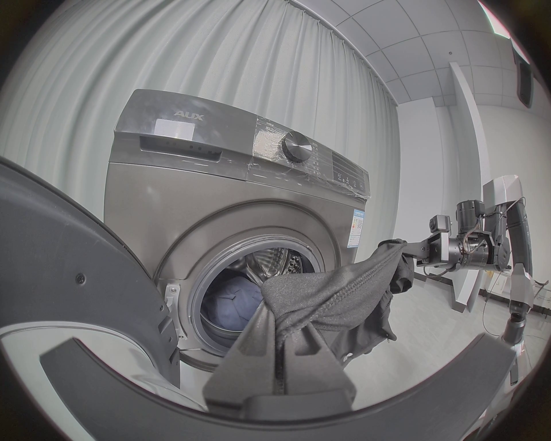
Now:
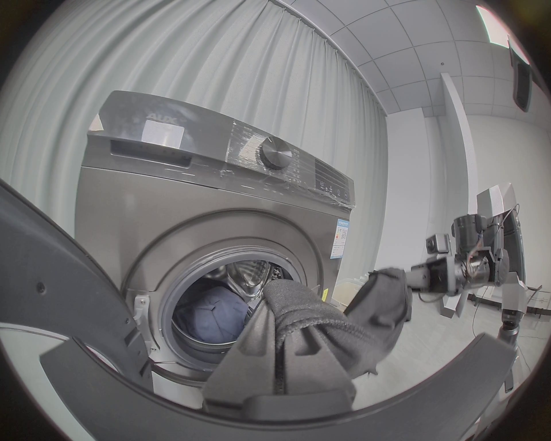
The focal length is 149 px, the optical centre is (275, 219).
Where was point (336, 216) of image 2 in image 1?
[352, 206]
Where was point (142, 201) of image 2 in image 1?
[174, 194]
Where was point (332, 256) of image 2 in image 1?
[349, 245]
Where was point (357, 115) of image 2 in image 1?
[367, 105]
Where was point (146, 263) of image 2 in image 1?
[177, 252]
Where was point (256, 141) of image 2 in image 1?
[279, 136]
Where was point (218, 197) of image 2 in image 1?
[246, 189]
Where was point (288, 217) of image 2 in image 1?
[309, 207]
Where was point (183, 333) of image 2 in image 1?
[208, 321]
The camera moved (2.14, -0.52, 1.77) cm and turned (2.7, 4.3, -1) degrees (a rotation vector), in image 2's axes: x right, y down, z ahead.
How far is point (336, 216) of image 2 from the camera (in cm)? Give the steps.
In image 1: (352, 206)
Lens distortion: too large to triangulate
Estimated depth ≈ 37.2 cm
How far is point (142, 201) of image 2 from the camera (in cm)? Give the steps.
In image 1: (174, 194)
Lens distortion: too large to triangulate
Estimated depth ≈ 15.6 cm
